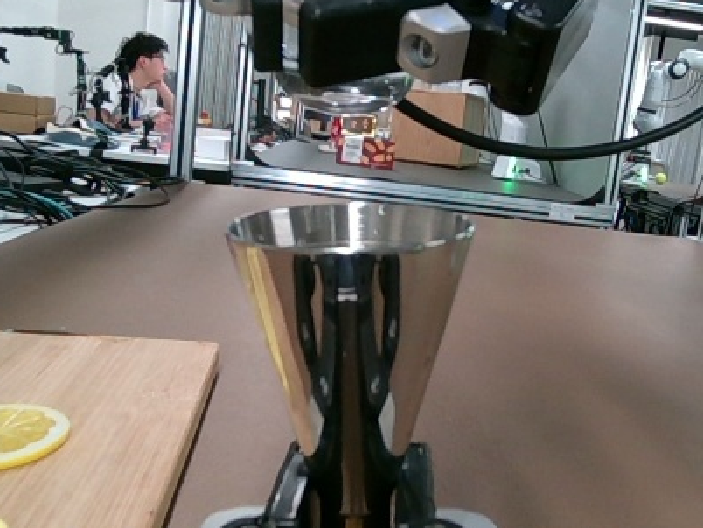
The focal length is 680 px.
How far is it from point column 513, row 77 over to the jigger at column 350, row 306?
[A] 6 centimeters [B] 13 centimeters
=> [B]
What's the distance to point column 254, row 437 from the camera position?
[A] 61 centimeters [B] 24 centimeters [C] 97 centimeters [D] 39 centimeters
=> [D]
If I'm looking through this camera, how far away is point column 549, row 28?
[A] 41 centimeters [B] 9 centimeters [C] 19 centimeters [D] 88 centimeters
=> [C]
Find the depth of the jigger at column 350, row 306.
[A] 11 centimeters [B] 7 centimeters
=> [A]
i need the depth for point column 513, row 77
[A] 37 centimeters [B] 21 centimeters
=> [B]
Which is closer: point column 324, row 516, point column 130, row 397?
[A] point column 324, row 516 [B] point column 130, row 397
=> [A]
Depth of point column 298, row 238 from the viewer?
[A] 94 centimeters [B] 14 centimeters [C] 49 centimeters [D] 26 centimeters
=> [B]
